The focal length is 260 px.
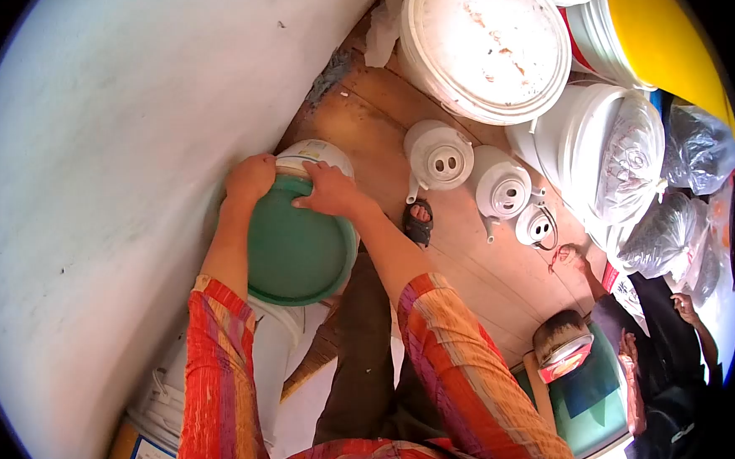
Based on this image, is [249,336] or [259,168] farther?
[259,168]

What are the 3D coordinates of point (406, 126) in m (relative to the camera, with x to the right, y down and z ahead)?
(0.118, -0.309, 0.725)

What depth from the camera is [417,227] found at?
843 mm

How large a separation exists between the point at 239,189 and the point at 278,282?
0.24m

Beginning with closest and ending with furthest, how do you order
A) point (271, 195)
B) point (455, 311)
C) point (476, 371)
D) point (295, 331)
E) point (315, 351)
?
1. point (476, 371)
2. point (455, 311)
3. point (271, 195)
4. point (295, 331)
5. point (315, 351)

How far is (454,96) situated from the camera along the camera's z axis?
0.33m

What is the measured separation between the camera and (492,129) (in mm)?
712

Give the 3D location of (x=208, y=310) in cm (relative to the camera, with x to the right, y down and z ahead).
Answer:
(-18.5, 9.5, 25.0)

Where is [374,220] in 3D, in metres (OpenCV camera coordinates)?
(0.010, -0.012, 0.355)

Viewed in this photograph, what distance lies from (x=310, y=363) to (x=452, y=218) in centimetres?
70.2

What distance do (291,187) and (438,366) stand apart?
0.35 metres

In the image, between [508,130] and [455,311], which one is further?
[508,130]

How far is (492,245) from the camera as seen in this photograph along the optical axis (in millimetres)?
933

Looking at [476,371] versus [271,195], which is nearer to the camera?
[476,371]

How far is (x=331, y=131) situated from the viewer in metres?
0.72

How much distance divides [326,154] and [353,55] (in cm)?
30.6

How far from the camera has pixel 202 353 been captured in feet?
0.70

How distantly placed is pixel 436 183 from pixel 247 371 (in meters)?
0.57

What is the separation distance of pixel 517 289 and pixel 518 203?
666mm

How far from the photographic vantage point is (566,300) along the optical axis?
106.7 centimetres

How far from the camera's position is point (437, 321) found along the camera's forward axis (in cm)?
25.1

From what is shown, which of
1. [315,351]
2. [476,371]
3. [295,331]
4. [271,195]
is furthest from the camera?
[315,351]

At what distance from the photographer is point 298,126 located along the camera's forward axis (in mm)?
716
